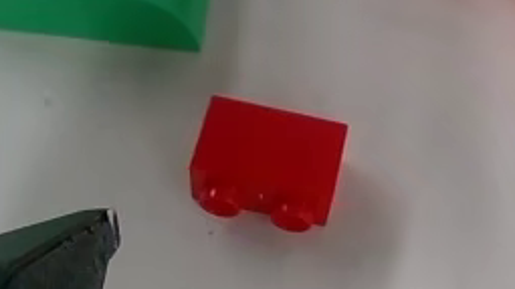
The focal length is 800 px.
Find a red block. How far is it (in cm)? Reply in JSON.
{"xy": [261, 160], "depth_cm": 17.5}
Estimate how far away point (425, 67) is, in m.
0.213
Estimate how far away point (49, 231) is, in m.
0.091
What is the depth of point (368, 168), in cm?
19.6
